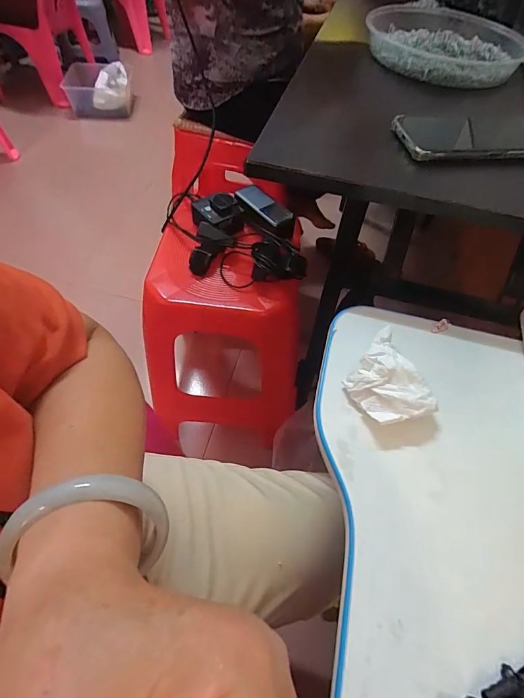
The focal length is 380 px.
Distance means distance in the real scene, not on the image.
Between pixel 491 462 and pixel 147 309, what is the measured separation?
21.66 inches

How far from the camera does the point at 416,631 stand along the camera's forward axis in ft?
0.79

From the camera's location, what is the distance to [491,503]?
28.7 cm

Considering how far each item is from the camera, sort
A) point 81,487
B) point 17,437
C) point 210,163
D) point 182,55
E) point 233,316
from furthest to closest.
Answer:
point 210,163 > point 182,55 > point 233,316 > point 17,437 > point 81,487

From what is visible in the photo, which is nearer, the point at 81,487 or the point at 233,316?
the point at 81,487

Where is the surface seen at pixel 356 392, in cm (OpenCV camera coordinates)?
(8.1, 3.7, 32.2)

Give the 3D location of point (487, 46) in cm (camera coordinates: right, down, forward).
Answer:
(32.1, -43.1, 50.7)

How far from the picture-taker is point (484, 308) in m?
0.58

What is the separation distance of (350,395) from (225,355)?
82.5 centimetres

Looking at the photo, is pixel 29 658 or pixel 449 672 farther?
pixel 449 672

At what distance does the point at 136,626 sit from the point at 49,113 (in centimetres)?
268.4

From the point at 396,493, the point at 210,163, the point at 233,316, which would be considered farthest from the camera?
the point at 210,163

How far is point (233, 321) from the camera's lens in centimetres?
64.3

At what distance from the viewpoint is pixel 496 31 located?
0.54m

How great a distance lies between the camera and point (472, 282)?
55.6cm

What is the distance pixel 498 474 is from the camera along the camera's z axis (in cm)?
29.8

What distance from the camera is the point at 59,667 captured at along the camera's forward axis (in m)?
0.10

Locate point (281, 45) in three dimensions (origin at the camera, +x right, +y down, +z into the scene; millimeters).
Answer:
(44, -674, 811)

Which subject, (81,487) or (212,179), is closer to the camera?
(81,487)

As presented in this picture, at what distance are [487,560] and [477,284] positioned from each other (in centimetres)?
41.6

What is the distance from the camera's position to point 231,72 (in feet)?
2.67

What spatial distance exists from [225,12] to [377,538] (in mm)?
994

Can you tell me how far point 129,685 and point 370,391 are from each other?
0.25 meters
